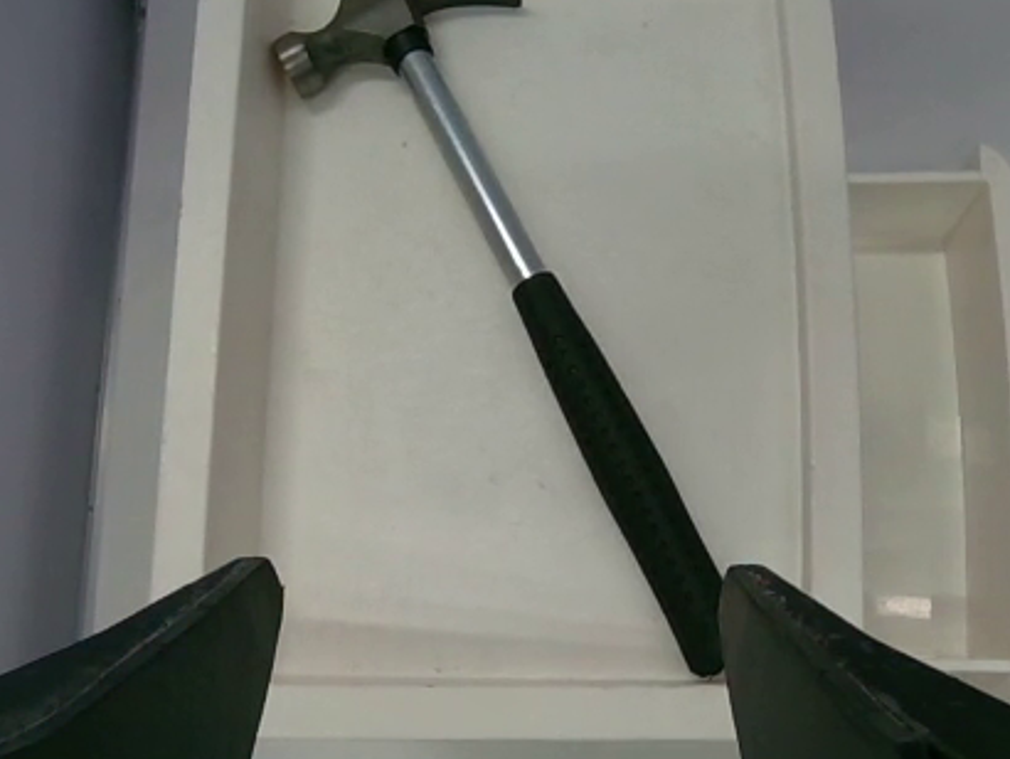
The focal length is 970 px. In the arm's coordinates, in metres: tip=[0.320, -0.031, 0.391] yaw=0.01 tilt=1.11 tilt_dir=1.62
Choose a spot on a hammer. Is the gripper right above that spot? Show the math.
Hammer: at (380, 23)
Going straight down, the gripper lands at: (542, 632)
Error right in the image ≈ -0.051 m
Error up in the image ≈ 0.190 m
Image right, in the arm's axes = (cos(yaw), sin(yaw)) = (cos(0.01), sin(0.01)) = (1.000, 0.010)
Image up, in the arm's axes = (-sin(yaw), cos(yaw)) = (-0.010, 1.000)
Move = error right × image right + error up × image up = -0.051 × (1.000, 0.010) + 0.190 × (-0.010, 1.000) = (-0.053, 0.189) m
New position = tip + move = (0.320, -0.031) + (-0.053, 0.189) = (0.267, 0.158) m
Distance to move = √((-0.053)² + 0.189²) = 0.196 m
Lined up (within 0.02 m)? 0.196 ≥ 0.02, so no
